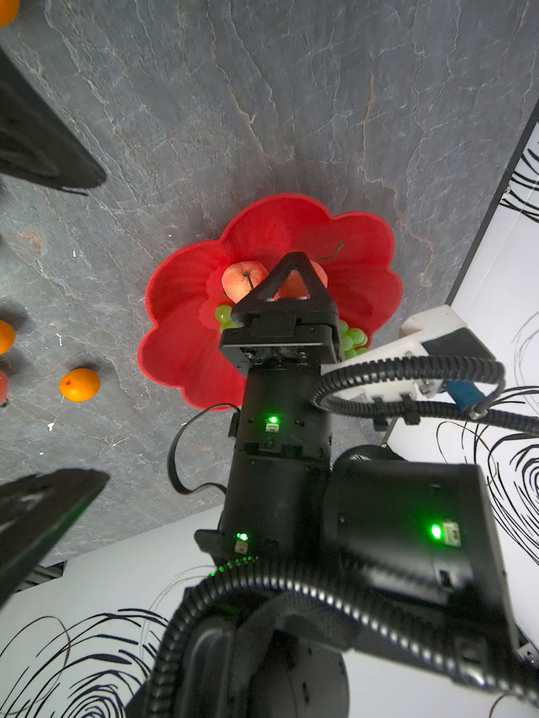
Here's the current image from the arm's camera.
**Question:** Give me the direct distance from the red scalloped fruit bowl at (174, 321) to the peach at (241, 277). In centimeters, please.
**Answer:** 7.5 centimetres.

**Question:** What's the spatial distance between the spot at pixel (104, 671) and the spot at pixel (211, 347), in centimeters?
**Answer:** 64.0 centimetres.

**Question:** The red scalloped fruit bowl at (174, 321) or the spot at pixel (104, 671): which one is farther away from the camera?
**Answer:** The spot at pixel (104, 671).

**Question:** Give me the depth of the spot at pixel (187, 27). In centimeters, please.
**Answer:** 16.2 centimetres.

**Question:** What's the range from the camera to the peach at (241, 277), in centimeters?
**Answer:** 26.0 centimetres.

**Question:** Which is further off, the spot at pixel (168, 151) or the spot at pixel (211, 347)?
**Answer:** The spot at pixel (211, 347).

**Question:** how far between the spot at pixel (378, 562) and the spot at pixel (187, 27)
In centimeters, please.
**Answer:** 29.4 centimetres.

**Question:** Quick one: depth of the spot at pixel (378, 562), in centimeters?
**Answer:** 12.6 centimetres.

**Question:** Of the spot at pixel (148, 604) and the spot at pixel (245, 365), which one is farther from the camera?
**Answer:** The spot at pixel (148, 604).

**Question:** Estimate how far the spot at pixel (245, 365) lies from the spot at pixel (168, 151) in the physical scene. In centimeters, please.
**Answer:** 16.4 centimetres.

